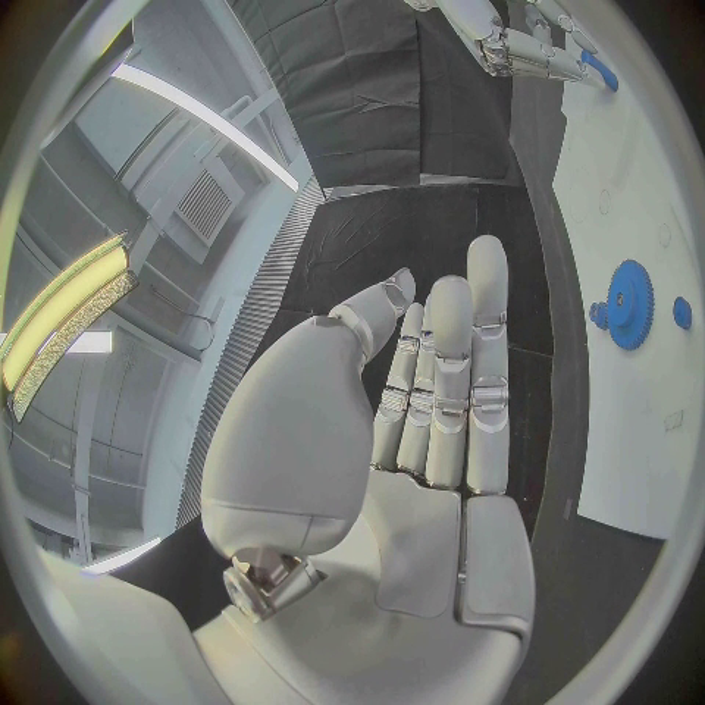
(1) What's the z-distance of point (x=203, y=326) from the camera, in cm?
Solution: 138.4cm
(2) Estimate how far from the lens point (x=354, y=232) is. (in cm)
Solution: 102.3cm
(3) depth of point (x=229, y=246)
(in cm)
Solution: 148.8cm
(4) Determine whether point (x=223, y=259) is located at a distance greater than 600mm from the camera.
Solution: yes
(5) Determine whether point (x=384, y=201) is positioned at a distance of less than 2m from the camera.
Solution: yes
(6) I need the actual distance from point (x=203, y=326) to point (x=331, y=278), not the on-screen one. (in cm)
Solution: 123.1cm
